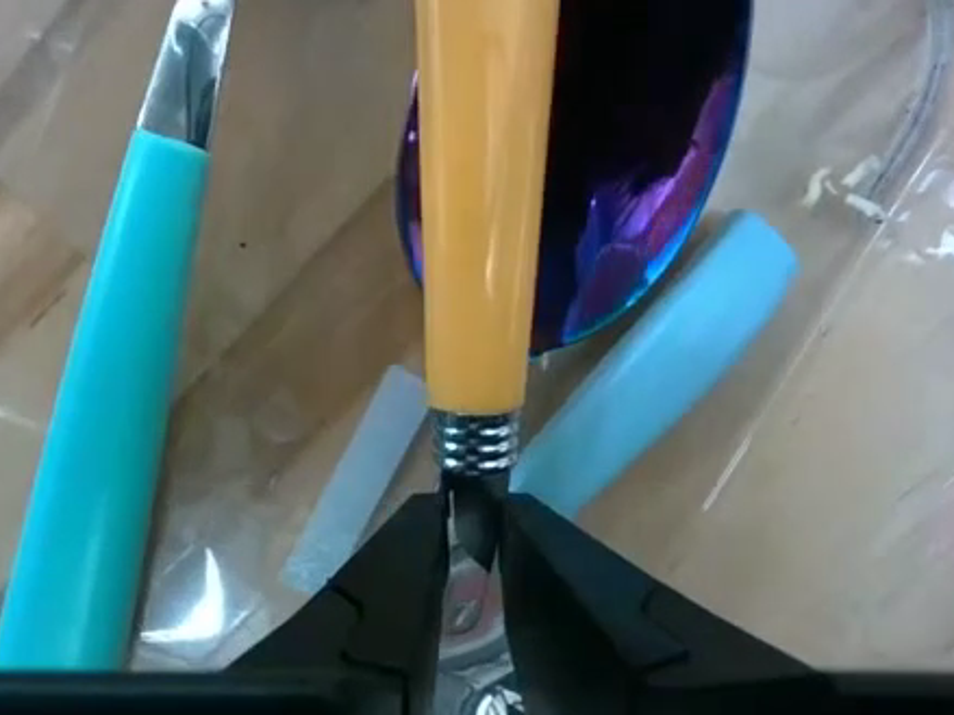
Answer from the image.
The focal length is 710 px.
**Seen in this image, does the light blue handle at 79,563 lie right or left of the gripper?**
Left.

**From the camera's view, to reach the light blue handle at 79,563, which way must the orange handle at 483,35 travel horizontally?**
Left.

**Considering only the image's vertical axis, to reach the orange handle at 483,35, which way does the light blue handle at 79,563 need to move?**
Up.

